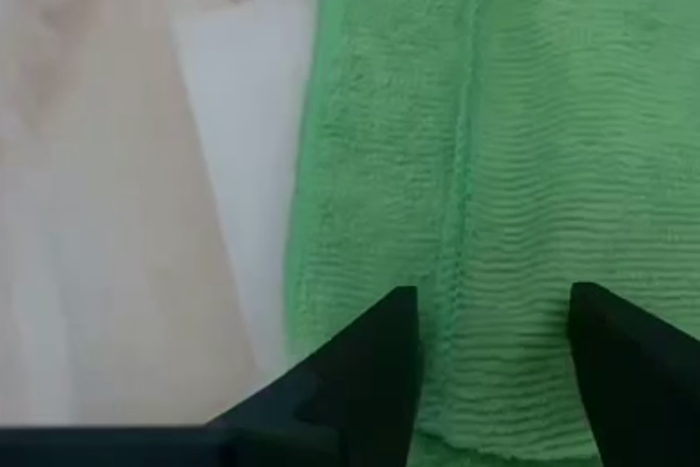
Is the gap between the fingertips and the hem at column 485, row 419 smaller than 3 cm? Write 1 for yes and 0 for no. 1
